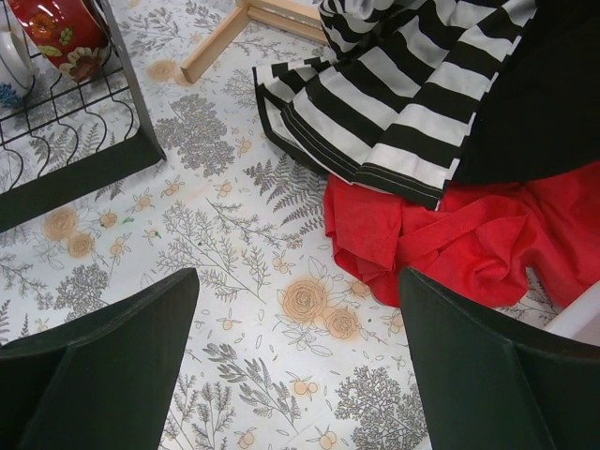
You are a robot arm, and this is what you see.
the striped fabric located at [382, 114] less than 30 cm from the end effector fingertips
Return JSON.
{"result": true}
